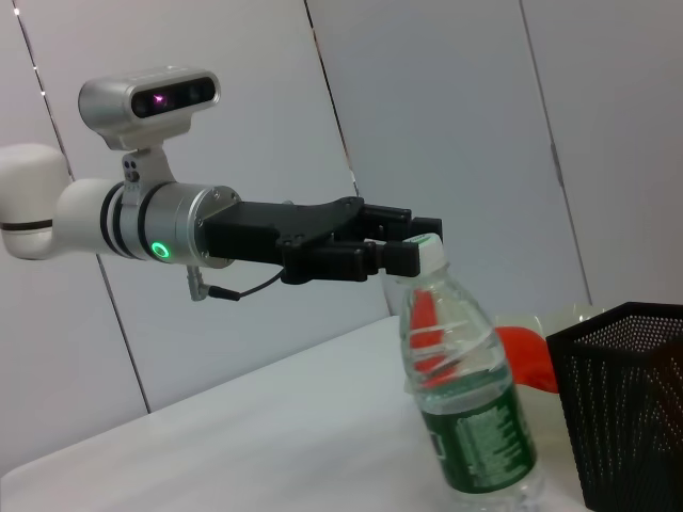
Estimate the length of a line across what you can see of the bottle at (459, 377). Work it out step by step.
Actual size ~ 5.8 cm
Edge pixels: (413, 392), (507, 363)
Apparent size = sqrt((507 - 413)**2 + (392 - 363)**2) = 98 px
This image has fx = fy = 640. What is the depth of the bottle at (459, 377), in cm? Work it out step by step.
Depth = focal length * actual size / apparent size = 640 * 5.8 / 98 = 37.9 cm
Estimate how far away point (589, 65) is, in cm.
62.8
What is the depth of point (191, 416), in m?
0.829
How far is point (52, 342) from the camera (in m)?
0.853
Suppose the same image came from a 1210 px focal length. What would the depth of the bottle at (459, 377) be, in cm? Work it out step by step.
Depth = focal length * actual size / apparent size = 1210 * 5.8 / 98 = 71.6 cm
